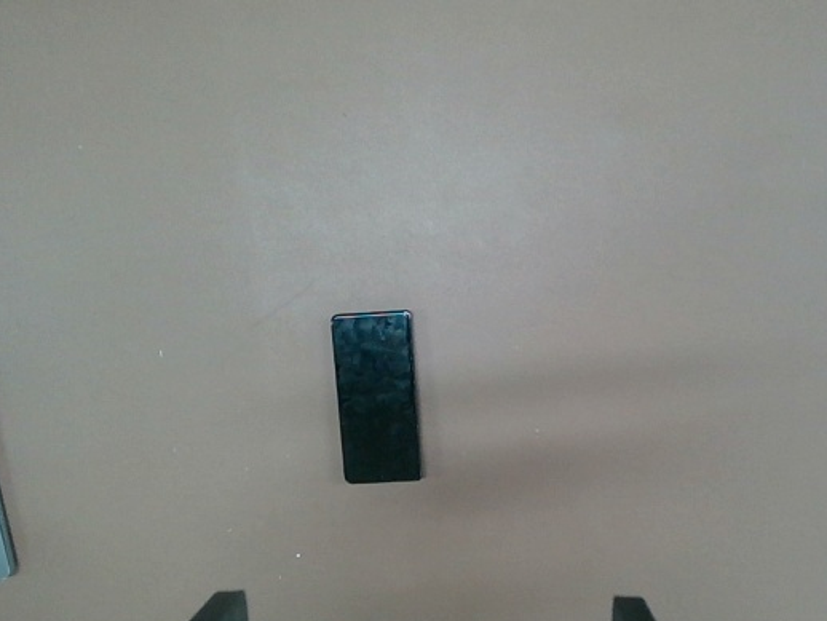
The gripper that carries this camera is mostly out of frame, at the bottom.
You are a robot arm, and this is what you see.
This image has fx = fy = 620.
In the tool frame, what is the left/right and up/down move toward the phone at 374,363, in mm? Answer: left 78 mm, then up 34 mm
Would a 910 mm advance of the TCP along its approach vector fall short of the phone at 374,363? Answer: no
